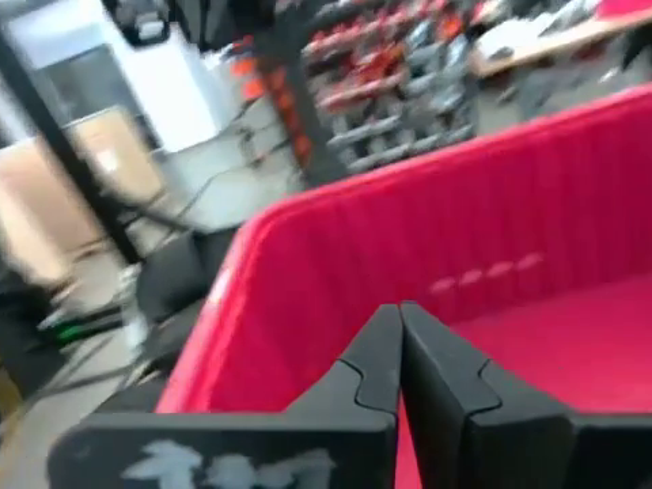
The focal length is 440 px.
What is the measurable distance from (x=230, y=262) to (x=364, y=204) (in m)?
0.14

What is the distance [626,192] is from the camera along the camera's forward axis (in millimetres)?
417

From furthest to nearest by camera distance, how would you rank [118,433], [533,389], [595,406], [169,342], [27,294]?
[27,294] > [169,342] > [595,406] > [533,389] > [118,433]

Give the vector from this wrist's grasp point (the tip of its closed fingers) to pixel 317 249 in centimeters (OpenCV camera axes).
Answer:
(-2.6, -1.4, 35.0)

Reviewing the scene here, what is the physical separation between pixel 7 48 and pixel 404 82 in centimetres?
173.9

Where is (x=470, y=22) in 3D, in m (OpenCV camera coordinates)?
(0.693, -1.062, 2.068)

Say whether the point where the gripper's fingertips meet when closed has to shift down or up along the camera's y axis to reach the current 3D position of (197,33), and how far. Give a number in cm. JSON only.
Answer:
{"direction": "up", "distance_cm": 18.1}

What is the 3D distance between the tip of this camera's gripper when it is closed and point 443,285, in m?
0.38

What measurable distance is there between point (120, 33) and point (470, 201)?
34.3cm

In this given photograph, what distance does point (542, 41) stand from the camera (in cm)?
203.5

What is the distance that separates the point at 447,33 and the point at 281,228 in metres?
1.89

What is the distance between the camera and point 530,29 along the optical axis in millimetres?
2193

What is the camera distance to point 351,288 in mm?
481

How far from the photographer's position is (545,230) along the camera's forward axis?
0.44 metres

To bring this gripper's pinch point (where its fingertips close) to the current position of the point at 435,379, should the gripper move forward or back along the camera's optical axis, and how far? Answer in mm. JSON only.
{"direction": "back", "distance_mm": 37}

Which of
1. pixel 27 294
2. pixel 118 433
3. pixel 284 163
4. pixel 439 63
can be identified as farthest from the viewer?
pixel 284 163

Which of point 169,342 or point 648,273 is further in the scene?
point 169,342

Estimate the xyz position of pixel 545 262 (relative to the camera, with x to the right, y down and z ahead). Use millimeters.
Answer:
(234, 20, 456)

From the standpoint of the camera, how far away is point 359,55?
2.07 metres

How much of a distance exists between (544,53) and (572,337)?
78.04 inches

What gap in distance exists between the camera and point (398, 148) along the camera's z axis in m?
2.23

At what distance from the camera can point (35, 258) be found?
3176 millimetres

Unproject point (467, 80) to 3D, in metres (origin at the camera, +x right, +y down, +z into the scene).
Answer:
(0.676, -0.778, 2.059)

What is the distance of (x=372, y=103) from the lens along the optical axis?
83.87 inches

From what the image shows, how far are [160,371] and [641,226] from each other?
56.6cm

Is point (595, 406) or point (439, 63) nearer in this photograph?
point (595, 406)

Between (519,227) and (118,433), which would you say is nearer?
(118,433)
